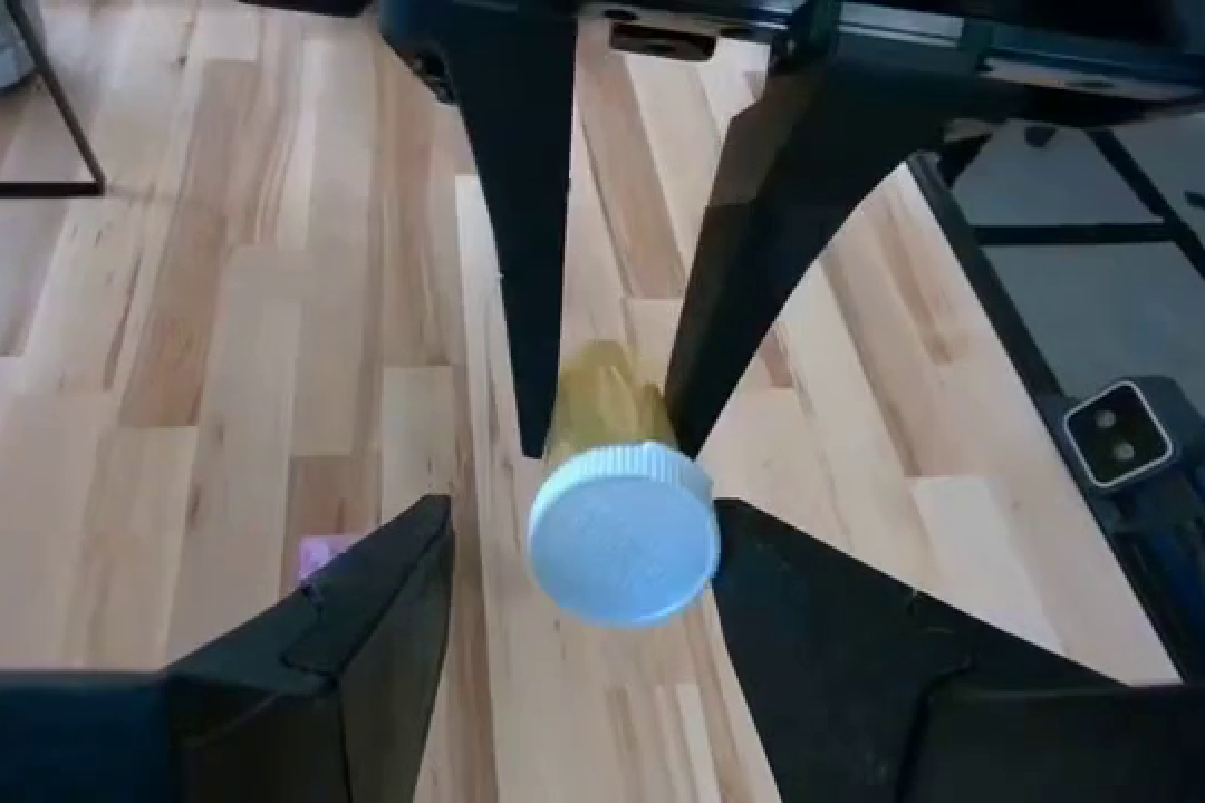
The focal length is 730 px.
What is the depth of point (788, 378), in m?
0.397
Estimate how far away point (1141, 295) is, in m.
1.636
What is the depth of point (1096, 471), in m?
0.366
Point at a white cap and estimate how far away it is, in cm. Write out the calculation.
Position in the image: (625, 545)
Endpoints: (529, 534), (717, 534)
Apparent size = 717 - 529 = 188 px
Physical size ≈ 2.6 cm
Distance from the camera = focal length × physical size / apparent size = 730 × 2.6 / 188 = 10.1 cm
